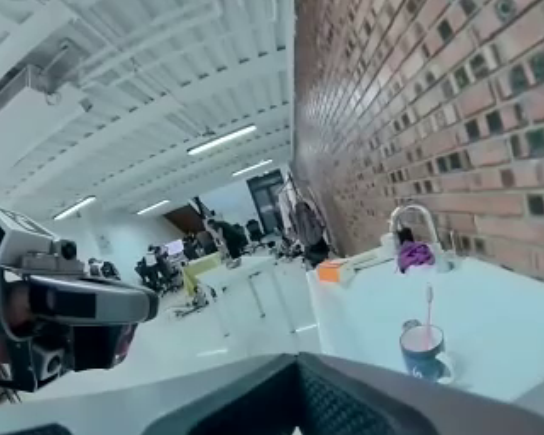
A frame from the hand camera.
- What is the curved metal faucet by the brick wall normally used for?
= Running water for washing
- Could you figure out which of the surface at (276, 338) and the cup at (420, 352) is farther away?
= surface at (276, 338)
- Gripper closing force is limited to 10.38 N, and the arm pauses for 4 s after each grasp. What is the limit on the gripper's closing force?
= 10.38 N
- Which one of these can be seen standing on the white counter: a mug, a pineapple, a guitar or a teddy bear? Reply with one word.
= Mug
- So how far away from us is the surface at (339, 223) in this picture? [centimetres] Leave out the unit.
= 289
- Checking: how far is the cup at (420, 352) from the surface at (264, 262)? [centimetres] Leave out the unit.
= 207
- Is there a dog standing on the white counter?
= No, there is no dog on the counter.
